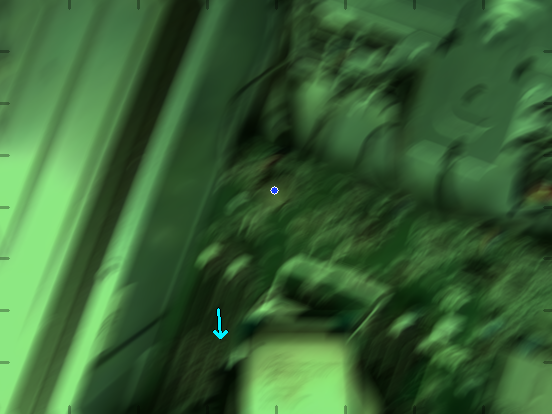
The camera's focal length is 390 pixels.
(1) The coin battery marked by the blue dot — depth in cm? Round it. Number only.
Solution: 27
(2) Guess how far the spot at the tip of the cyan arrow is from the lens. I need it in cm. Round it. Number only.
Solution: 26
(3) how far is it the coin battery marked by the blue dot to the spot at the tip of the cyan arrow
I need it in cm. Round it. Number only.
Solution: 11
